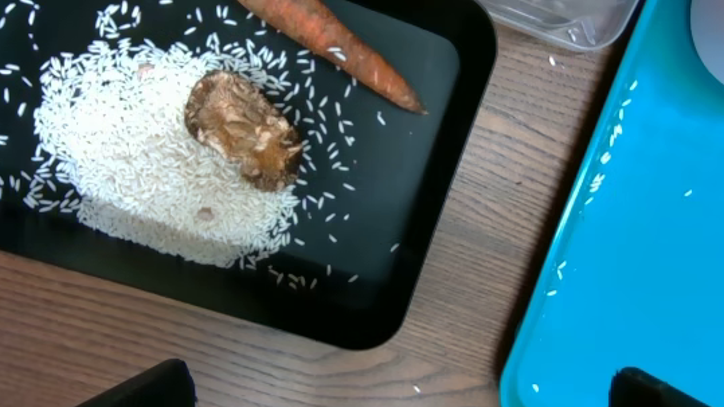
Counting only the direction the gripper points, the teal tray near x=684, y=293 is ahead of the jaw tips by 16 centimetres.
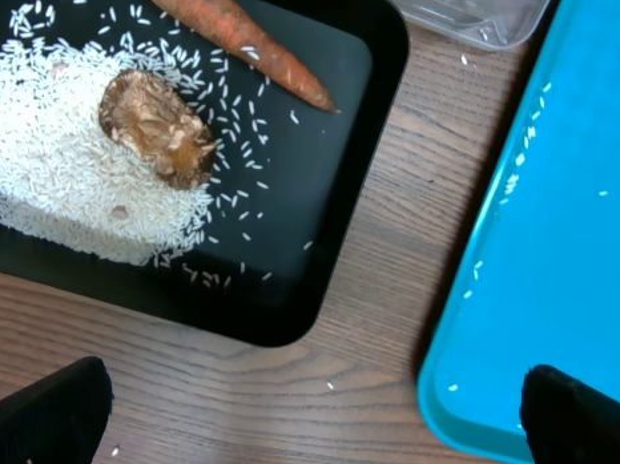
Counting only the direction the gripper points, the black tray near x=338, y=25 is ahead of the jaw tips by 19 centimetres.
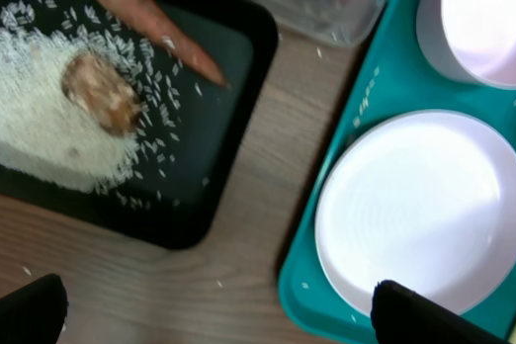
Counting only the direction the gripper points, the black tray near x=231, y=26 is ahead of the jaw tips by 21 centimetres.
